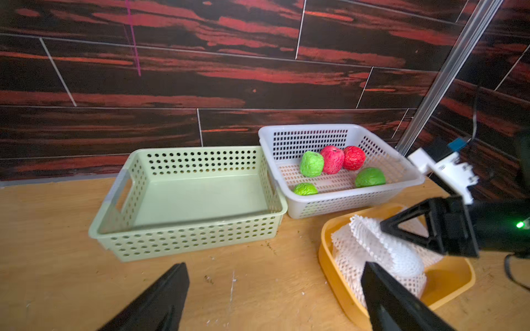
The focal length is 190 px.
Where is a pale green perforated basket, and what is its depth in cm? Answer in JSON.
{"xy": [183, 240], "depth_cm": 30.1}
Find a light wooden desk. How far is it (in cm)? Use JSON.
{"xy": [57, 272], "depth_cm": 28.8}
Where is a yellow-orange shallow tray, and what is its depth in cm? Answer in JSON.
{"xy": [326, 258], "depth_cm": 30.3}
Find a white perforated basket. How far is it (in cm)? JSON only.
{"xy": [344, 205], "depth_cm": 42.0}
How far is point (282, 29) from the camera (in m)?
0.38
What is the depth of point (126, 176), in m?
0.34
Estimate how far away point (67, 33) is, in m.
0.31
